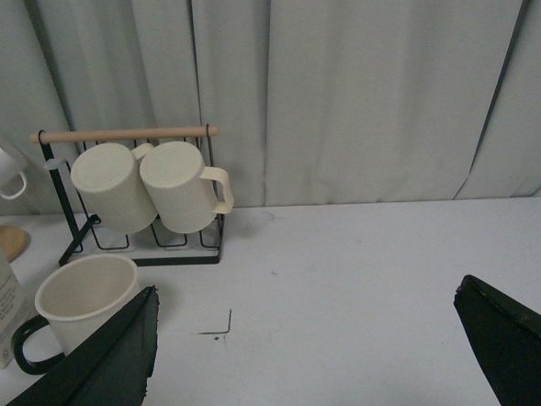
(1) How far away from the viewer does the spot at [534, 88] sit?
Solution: 530 mm
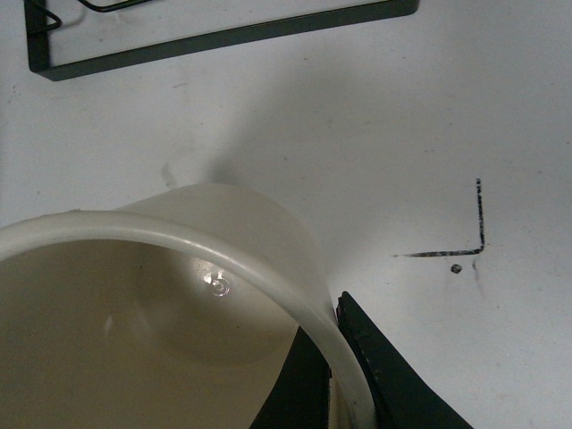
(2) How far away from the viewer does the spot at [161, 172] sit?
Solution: 211 mm
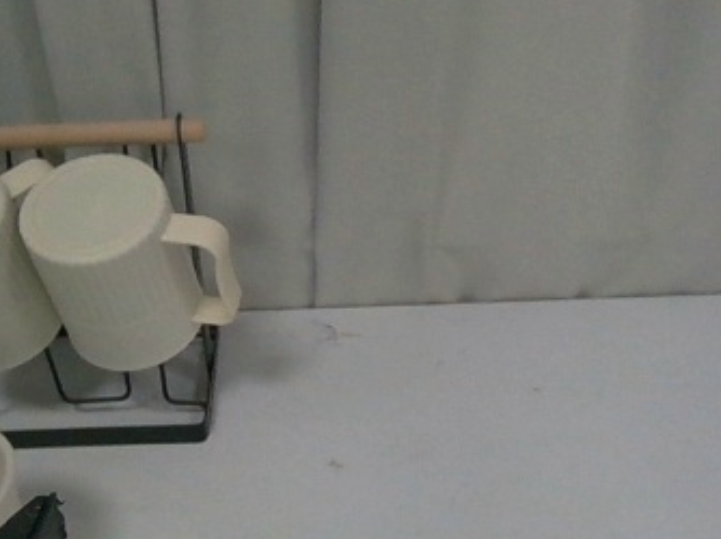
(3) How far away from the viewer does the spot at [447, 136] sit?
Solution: 566 mm
